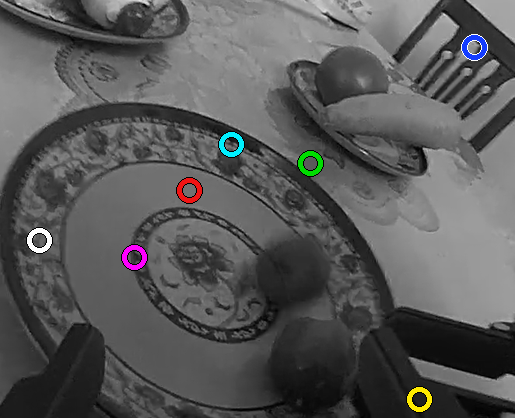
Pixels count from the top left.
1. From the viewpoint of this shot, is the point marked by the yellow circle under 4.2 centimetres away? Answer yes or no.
No
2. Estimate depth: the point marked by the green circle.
Roughly 32.1 centimetres.
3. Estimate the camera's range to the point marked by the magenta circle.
It's roughly 17.7 centimetres from the lens.
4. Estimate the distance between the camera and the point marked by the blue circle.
Depth: 115.7 centimetres.
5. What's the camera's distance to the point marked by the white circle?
Its depth is about 15.2 centimetres.
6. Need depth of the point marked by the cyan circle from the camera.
Somewhere near 24.8 centimetres.
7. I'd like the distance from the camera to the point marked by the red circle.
22.0 centimetres, roughly.
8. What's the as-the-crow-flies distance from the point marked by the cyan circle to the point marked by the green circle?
Roughly 8.8 centimetres in a straight line.
